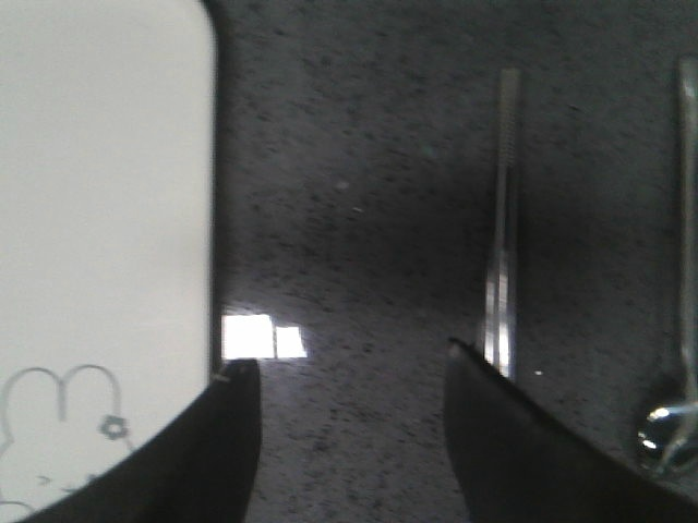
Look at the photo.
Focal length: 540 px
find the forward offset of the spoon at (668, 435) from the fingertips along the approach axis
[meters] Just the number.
0.094
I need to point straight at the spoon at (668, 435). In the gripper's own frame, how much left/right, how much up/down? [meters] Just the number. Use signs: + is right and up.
(0.136, -0.087)
